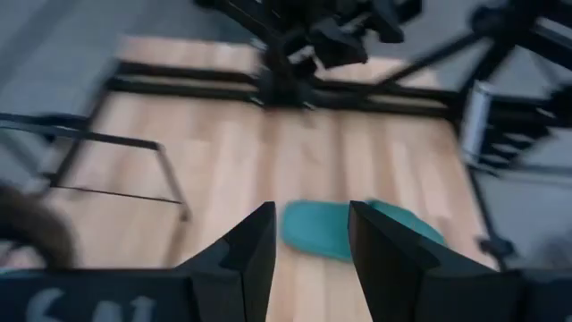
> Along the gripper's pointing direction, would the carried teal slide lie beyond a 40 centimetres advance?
no
